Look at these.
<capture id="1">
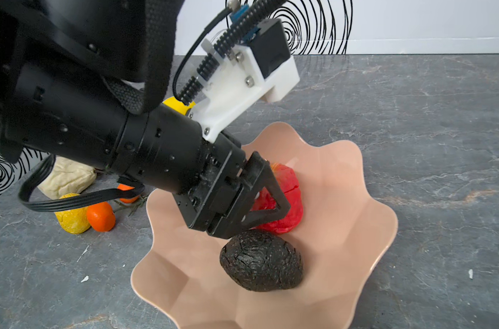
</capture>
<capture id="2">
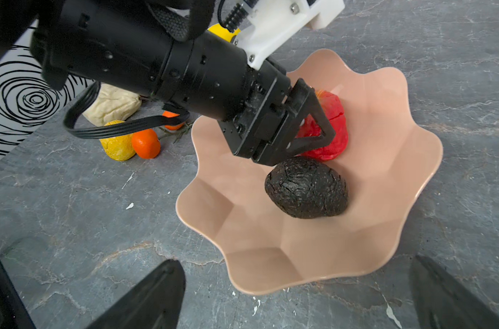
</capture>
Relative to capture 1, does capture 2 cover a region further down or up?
down
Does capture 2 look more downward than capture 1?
yes
